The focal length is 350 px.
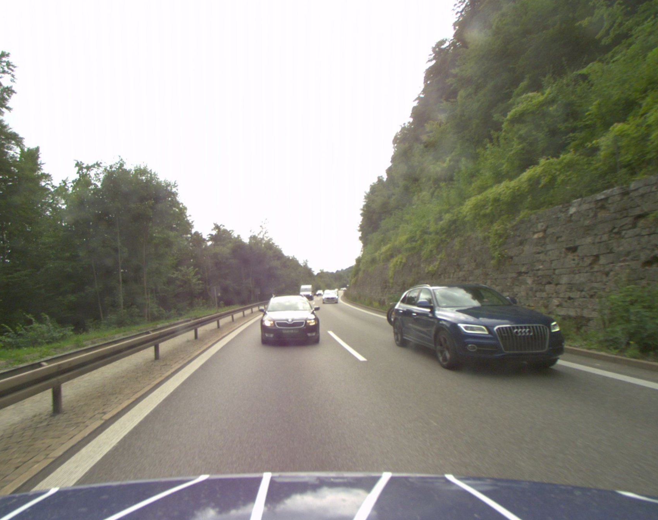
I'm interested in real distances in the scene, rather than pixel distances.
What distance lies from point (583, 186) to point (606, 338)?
4972 millimetres

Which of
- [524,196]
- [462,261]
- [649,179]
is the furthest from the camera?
[462,261]

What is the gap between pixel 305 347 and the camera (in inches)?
412

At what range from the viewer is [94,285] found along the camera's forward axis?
932 inches

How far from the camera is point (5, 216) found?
20.8 m

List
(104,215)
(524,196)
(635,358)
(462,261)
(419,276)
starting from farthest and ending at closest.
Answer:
1. (104,215)
2. (419,276)
3. (462,261)
4. (524,196)
5. (635,358)

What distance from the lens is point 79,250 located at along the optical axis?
24.6 m

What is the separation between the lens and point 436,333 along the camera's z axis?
27.0ft

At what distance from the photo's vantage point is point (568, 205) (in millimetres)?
12159

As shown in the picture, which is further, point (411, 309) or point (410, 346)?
point (411, 309)

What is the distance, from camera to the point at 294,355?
9174 millimetres

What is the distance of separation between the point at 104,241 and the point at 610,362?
94.1 feet

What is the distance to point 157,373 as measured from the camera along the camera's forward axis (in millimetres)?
7062

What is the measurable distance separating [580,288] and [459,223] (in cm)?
936

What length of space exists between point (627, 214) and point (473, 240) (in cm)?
707

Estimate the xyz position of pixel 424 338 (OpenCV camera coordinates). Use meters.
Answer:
(2.05, 1.79, 8.31)

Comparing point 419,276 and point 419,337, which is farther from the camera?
point 419,276

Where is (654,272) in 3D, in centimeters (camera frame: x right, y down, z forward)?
(661, 33, 871)

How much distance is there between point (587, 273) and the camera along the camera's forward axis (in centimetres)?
1018

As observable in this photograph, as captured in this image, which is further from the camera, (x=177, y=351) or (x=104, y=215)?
(x=104, y=215)

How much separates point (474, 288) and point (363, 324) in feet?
16.0

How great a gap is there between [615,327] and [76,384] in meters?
10.6

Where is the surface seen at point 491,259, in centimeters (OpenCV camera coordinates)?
(590, 6, 1477)
